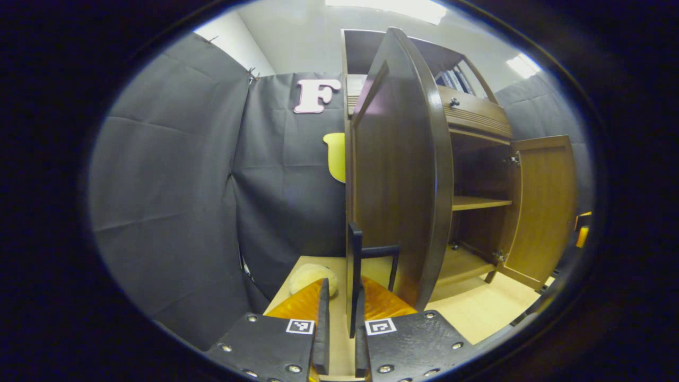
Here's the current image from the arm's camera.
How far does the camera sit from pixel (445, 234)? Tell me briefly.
The camera is separated from pixel (445, 234) by 94 millimeters.
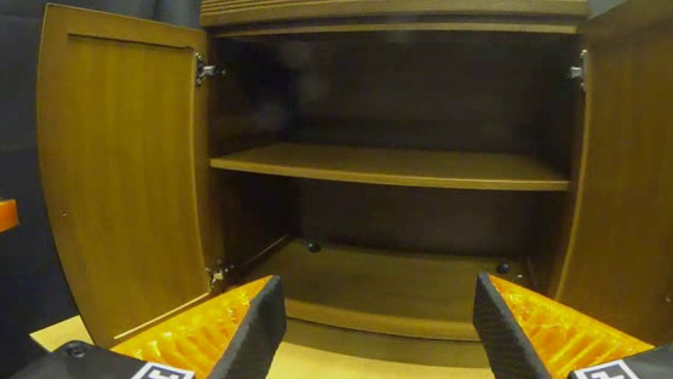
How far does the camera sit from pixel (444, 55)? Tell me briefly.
The camera is separated from pixel (444, 55) by 753 millimeters.
